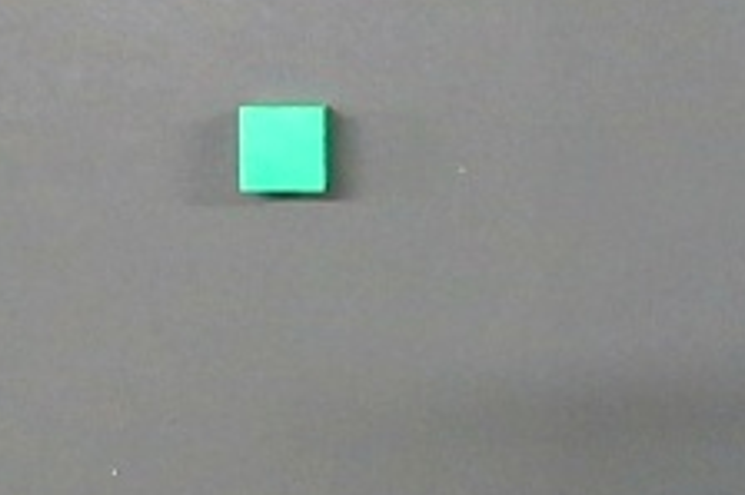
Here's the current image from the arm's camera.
> Any idea how wide the green cube seen at 281,134 is?
3.6 centimeters.
